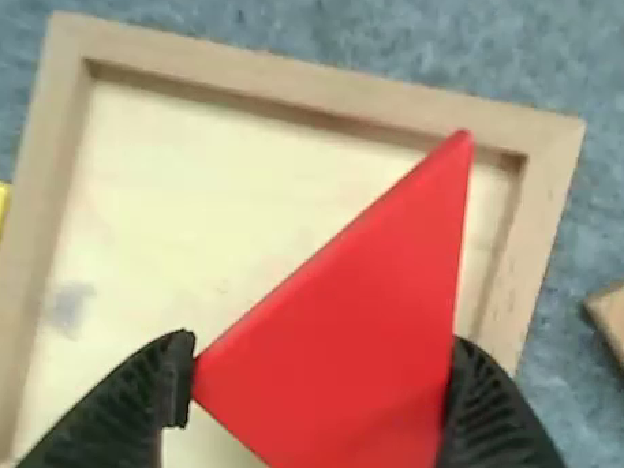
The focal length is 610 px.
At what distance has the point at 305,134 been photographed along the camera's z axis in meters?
0.142

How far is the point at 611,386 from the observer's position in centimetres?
13.7

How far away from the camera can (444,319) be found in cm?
10.5

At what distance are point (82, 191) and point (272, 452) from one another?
7.8 centimetres

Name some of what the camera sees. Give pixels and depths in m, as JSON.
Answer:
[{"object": "large red triangle", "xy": [361, 356], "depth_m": 0.107}]

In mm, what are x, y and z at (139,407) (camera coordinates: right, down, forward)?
(-27, 27, 96)

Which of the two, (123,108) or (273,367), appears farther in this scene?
(123,108)

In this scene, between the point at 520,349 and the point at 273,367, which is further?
the point at 520,349

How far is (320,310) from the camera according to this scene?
0.343ft

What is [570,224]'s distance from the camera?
0.454ft

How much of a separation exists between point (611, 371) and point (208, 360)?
0.291 feet

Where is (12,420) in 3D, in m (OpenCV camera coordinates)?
(-0.073, 0.046, 0.149)

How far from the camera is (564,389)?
0.454 feet

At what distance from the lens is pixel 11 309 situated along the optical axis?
14.5cm

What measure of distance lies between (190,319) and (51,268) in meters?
0.036

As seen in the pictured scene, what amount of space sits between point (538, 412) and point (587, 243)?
0.039 metres

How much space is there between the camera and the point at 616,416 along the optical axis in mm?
137
